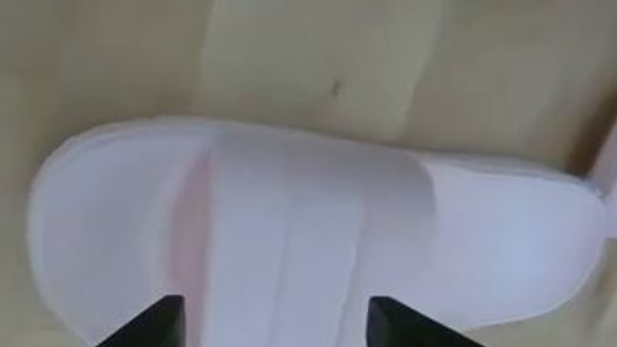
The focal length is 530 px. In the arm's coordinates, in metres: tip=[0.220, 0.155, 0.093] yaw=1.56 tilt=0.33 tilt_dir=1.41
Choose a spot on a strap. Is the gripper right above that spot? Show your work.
Strap: at (287, 287)
Spot straight below the gripper: (214, 236)
Gap right in the picture ≈ 0.021 m
Gap up in the picture ≈ -0.018 m
Picture right, in the arm's axes = (cos(yaw), sin(yaw)) = (cos(1.56), sin(1.56)) = (0.011, 1.000)
Picture up, in the arm's axes = (-sin(yaw), cos(yaw)) = (-1.000, 0.011)
Move = gap right × picture right + gap up × picture up = 0.021 × (0.011, 1.000) + (-0.018) × (-1.000, 0.011) = (0.018, 0.021) m
Goal = tip + move = (0.220, 0.155) + (0.018, 0.021) = (0.238, 0.176) m
Distance to move = √(0.018² + 0.021²) = 0.028 m
Lined up (within 0.02 m)? 0.028 ≥ 0.02, so no
